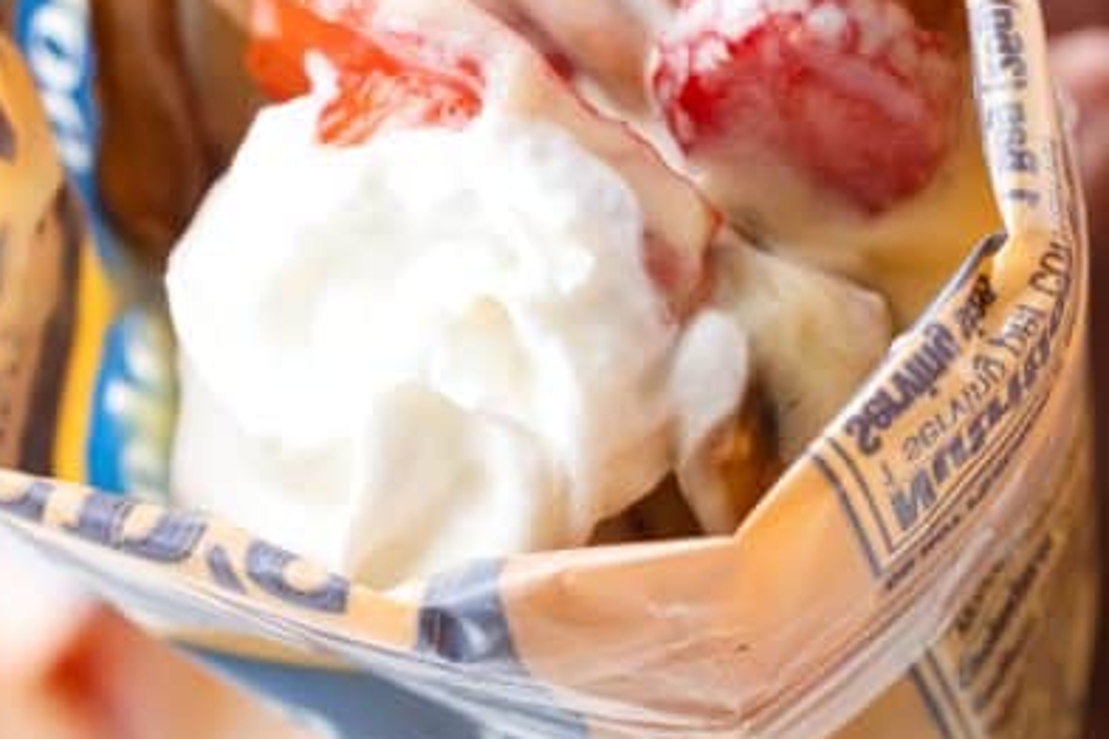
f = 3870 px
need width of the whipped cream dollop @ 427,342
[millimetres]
39 millimetres
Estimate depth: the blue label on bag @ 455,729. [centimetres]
27.6 centimetres
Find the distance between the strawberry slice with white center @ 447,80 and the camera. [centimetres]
26.4 centimetres
